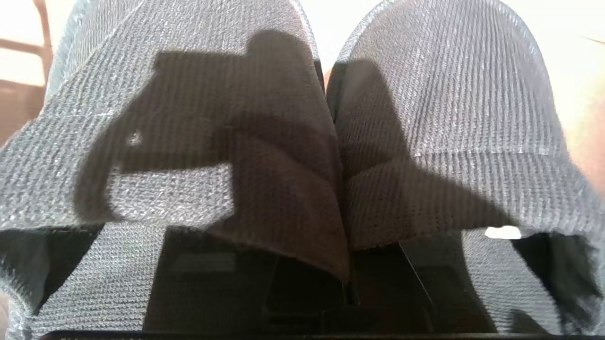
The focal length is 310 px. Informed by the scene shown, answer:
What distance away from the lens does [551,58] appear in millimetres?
411

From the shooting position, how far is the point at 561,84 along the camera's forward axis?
16.63 inches

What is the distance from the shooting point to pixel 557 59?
1.351 ft

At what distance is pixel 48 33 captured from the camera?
0.401 meters

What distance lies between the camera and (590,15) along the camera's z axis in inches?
15.52

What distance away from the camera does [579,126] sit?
17.33 inches

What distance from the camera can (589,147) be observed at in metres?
0.448
